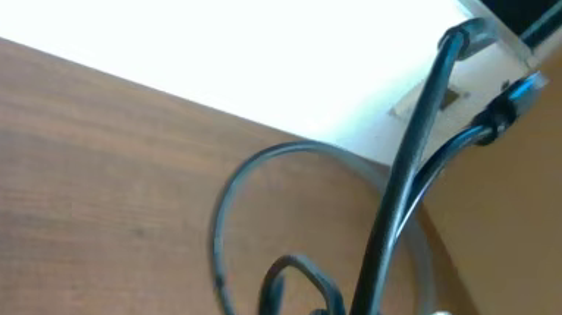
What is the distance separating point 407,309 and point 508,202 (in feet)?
1.146

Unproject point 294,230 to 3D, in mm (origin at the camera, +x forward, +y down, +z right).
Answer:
(736, 113, 22)

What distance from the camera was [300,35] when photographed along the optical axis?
74.0 cm

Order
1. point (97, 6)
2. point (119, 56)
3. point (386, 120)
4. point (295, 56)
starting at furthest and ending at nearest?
point (386, 120), point (295, 56), point (119, 56), point (97, 6)

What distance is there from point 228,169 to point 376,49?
0.320 m

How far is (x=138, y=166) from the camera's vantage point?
628 millimetres

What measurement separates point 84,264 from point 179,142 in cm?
24.3

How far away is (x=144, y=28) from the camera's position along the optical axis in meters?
0.669

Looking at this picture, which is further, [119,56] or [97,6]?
[119,56]

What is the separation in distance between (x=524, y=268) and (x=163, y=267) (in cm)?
70.2

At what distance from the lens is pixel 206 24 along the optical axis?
0.686 meters

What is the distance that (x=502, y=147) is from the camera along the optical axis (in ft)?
3.231

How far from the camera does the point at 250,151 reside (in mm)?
795

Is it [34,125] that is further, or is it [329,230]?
[329,230]

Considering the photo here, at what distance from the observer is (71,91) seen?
0.640 m

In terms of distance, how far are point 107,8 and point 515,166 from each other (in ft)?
2.632

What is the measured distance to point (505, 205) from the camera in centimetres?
94.6

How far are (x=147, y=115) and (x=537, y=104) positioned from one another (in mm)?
767

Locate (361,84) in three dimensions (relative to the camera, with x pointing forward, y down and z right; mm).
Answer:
(856, -133, 147)

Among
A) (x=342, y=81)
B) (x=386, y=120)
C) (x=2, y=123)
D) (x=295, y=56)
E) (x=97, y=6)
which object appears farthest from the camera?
(x=386, y=120)

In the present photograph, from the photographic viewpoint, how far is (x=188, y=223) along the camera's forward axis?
0.619 m

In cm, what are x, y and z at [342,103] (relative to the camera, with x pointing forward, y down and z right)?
(88.6, -10.1, 11.7)

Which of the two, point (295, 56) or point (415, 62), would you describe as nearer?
point (295, 56)
